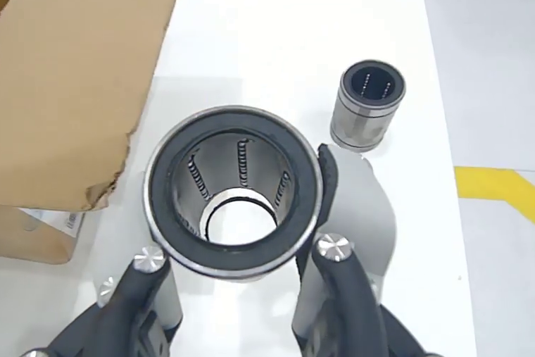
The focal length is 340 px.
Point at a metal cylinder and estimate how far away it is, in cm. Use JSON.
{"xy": [384, 88], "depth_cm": 28.6}
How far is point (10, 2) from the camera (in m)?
0.219
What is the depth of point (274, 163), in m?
0.106
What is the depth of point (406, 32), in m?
0.376
